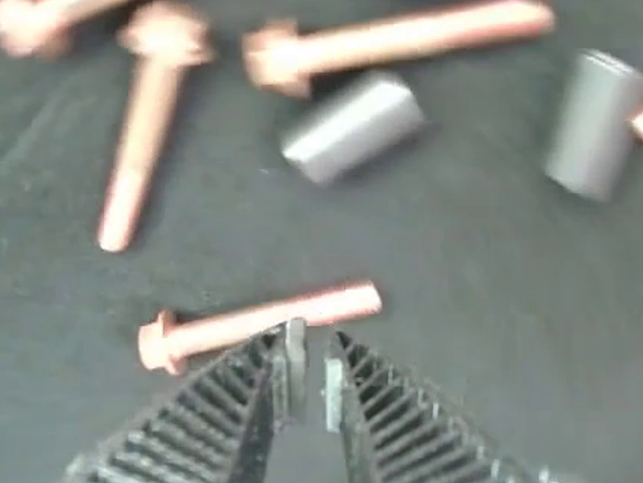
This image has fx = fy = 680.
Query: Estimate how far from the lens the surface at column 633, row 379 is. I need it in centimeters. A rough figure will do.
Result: 23 cm
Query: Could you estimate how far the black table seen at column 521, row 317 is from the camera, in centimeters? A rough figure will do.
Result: 22 cm
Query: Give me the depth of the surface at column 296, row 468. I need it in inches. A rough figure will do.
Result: 10 in
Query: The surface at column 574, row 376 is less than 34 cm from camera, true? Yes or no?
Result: yes
